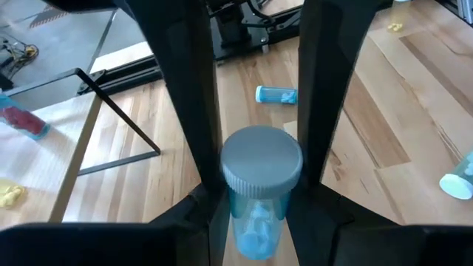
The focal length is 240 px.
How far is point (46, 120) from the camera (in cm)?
27.9
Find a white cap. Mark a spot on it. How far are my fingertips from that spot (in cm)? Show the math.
Where the fingertips would meet: at (260, 176), depth ~ 11.0 cm
White cap: at (261, 154), depth ~ 8.1 cm
Ahead = object depth - fingertip depth = 8.1 - 11.0 = -2.9 cm
Right of the fingertips ~ -0.2 cm
Down from the fingertips ~ -1.3 cm
Total distance = sqrt(ahead**2 + right**2 + down**2) = sqrt((-2.9)**2 + (-0.2)**2 + (-1.3)**2) = 3.2 cm
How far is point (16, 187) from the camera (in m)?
0.22
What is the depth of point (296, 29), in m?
0.46
